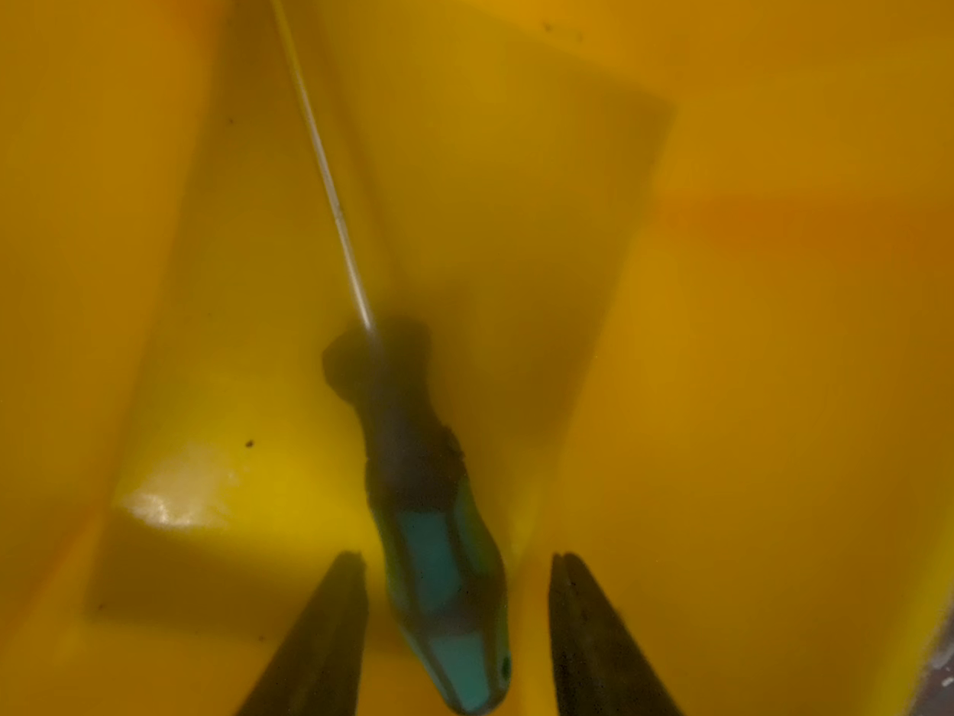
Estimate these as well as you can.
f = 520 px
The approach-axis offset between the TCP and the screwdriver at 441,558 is 0.8 centimeters.
